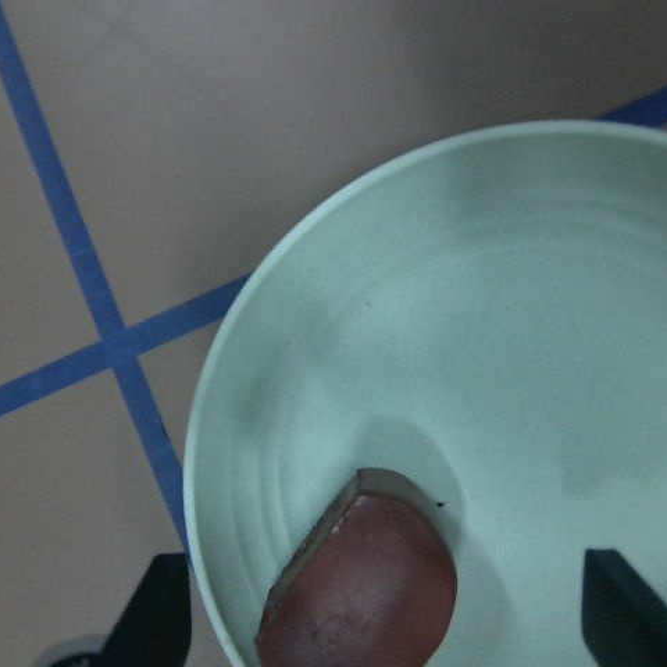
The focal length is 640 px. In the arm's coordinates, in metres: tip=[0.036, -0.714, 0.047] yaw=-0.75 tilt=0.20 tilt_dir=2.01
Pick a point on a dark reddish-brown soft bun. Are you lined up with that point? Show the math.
Dark reddish-brown soft bun: pixel (363, 582)
Spot straight below the gripper: (383, 559)
Offset right in the picture ≈ -0.005 m
Offset up in the picture ≈ -0.006 m
Picture right, in the arm's axes = (cos(yaw), sin(yaw)) = (cos(-0.75), sin(-0.75)) = (0.732, -0.682)
Picture up, in the arm's axes = (-sin(yaw), cos(yaw)) = (0.682, 0.732)
Move = offset right × picture right + offset up × picture up = -0.005 × (0.732, -0.682) + (-0.006) × (0.682, 0.732) = (-0.008, -0.001) m
New position = tip + move = (0.036, -0.714) + (-0.008, -0.001) = (0.028, -0.715) m
Distance to move = √((-0.008)² + (-0.001)²) = 0.008 m
Lined up (within 0.02 m)? 0.008 < 0.02, so yes
